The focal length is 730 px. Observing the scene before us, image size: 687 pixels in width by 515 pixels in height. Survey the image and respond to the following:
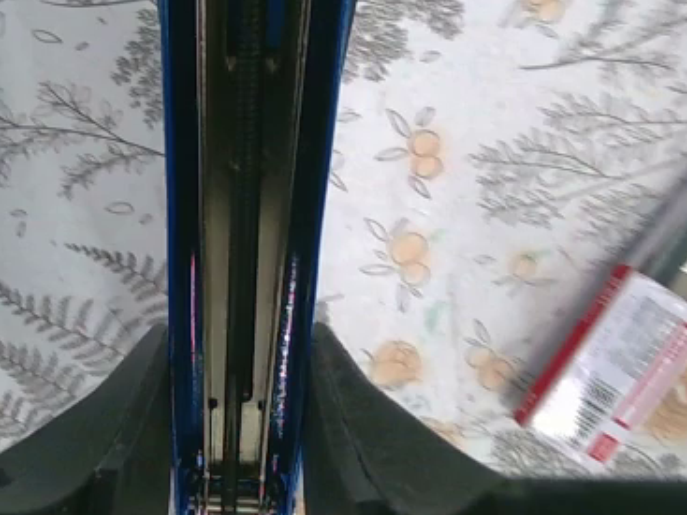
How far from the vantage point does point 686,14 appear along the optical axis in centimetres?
25.4

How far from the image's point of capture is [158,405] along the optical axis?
0.329ft

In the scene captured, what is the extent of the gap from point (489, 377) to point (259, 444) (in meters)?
0.161

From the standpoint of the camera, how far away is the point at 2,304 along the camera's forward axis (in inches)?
9.38

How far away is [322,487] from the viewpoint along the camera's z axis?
0.297 feet

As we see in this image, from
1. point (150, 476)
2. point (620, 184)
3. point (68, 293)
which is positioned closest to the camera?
point (150, 476)

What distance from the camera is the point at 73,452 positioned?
8.0 cm

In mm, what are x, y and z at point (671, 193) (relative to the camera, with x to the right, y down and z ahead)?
(115, -23, 271)

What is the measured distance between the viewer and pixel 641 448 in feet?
0.983

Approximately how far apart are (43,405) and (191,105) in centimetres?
19.2

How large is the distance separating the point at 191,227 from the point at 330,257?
14.9 centimetres

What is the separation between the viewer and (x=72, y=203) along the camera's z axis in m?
0.233

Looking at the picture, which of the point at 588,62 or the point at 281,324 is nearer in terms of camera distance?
the point at 281,324

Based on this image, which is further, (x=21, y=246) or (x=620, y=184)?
(x=620, y=184)

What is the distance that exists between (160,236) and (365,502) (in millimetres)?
193

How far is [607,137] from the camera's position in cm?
26.1

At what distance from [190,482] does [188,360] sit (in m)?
0.030

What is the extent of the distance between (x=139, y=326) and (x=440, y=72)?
0.134m

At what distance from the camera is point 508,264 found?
0.878 feet

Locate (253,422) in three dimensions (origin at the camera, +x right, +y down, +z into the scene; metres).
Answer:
(-0.016, 0.030, 0.131)

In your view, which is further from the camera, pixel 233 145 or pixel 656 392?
pixel 656 392

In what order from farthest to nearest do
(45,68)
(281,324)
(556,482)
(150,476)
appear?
(45,68) → (281,324) → (150,476) → (556,482)

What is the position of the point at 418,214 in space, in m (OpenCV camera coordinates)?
(0.025, -0.015, 0.256)
